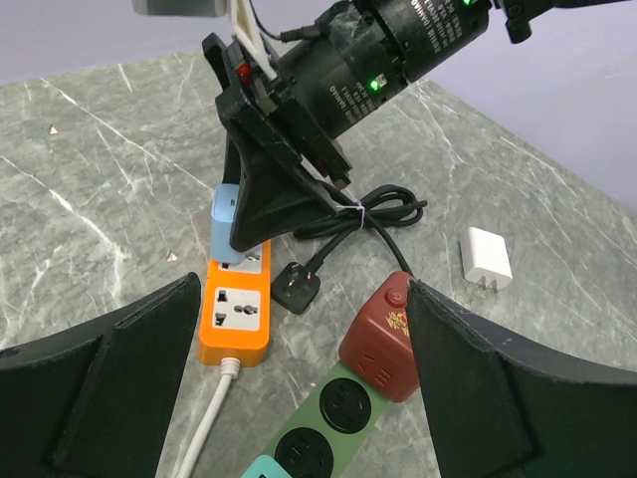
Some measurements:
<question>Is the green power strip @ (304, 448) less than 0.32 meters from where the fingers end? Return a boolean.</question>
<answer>True</answer>
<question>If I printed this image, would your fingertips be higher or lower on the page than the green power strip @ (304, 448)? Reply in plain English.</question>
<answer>The fingertips are higher in the image.</answer>
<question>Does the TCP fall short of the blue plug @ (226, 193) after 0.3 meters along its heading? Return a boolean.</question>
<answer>False</answer>
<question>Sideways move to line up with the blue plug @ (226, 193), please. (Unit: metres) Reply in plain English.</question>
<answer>It's 0.062 meters left.</answer>
